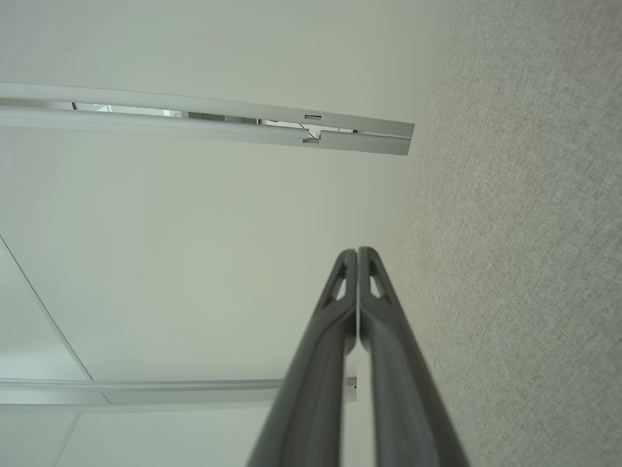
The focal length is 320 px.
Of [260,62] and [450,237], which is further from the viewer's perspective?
[260,62]

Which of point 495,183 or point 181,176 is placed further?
point 181,176

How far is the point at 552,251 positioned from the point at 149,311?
1100mm

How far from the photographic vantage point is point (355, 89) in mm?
641

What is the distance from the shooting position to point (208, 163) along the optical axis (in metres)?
0.75

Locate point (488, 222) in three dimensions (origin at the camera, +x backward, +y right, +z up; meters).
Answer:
(-0.215, 0.126, 0.008)

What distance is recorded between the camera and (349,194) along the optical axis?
78.2 cm

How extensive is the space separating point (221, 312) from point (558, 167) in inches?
39.76

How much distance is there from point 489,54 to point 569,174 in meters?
0.14

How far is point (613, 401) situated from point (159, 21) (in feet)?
2.52

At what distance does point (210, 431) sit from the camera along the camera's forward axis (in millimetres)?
1228

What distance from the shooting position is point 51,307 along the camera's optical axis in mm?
1025

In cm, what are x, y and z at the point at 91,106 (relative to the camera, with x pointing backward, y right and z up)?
(-69.4, -45.3, 26.3)

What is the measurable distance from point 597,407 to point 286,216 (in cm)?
73.1

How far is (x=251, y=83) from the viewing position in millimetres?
645

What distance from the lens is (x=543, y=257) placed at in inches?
6.41

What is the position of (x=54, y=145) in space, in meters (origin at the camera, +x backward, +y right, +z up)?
(-0.731, -0.553, 0.190)

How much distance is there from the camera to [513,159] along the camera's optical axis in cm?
19.2

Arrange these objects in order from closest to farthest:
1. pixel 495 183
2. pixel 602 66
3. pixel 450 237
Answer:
1. pixel 602 66
2. pixel 495 183
3. pixel 450 237

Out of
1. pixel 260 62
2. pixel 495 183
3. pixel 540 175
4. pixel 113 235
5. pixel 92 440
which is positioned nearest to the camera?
pixel 540 175

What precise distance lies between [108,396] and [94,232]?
30.77 inches

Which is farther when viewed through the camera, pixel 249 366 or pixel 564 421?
pixel 249 366

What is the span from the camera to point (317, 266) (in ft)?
3.02
